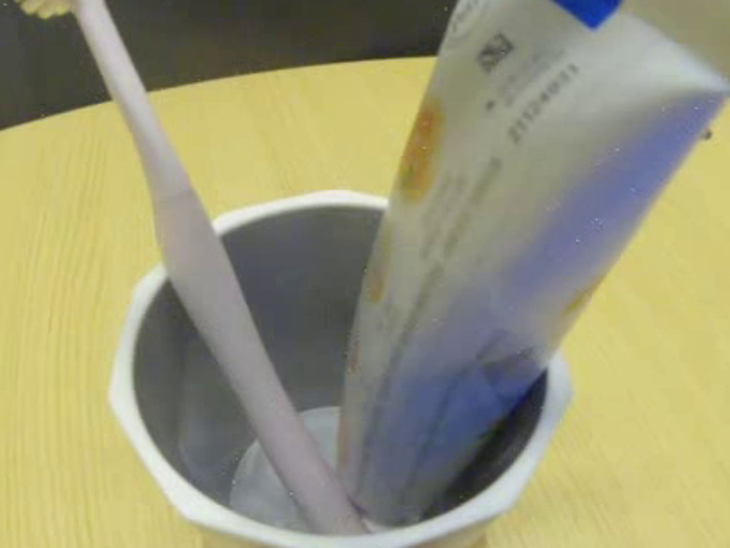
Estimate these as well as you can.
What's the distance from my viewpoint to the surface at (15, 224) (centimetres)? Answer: 30.8 cm
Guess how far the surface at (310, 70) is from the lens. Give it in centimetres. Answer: 46.7 cm
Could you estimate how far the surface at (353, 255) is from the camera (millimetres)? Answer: 148 mm
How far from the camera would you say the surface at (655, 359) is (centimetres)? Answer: 24.0 cm
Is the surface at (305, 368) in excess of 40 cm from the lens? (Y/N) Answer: N
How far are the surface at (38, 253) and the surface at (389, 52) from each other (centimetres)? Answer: 40.1 cm
